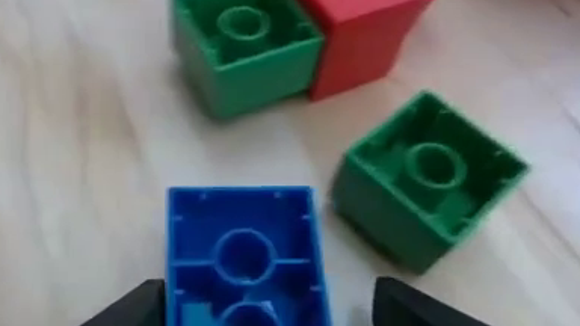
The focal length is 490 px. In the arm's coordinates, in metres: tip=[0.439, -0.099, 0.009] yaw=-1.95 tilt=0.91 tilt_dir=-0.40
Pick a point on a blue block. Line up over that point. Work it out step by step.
Blue block: pixel (246, 304)
Going straight down, the gripper lands at: (269, 301)
Error right in the image ≈ -0.006 m
Error up in the image ≈ -0.006 m
Image right, in the arm's axes = (cos(yaw), sin(yaw)) = (cos(-1.95), sin(-1.95)) = (-0.370, -0.929)
Image up, in the arm's axes = (-sin(yaw), cos(yaw)) = (0.929, -0.370)
Move = error right × image right + error up × image up = -0.006 × (-0.370, -0.929) + (-0.006) × (0.929, -0.370) = (-0.003, 0.008) m
Target = tip + move = (0.439, -0.099) + (-0.003, 0.008) = (0.436, -0.091) m
Distance to move = √((-0.003)² + 0.008²) = 0.009 m
Lined up to begin with (within 0.02 m)? 0.009 < 0.02, so yes
